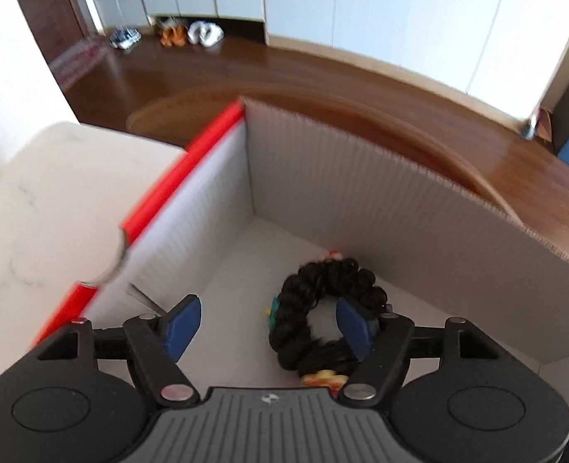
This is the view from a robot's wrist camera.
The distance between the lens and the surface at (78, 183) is 0.25 m.
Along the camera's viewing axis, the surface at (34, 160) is 0.27 m out.
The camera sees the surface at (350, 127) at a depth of 0.24 m.
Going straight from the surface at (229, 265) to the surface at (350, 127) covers 0.15 m.
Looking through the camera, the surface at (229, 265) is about 0.21 m away.
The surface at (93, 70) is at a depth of 1.70 m.
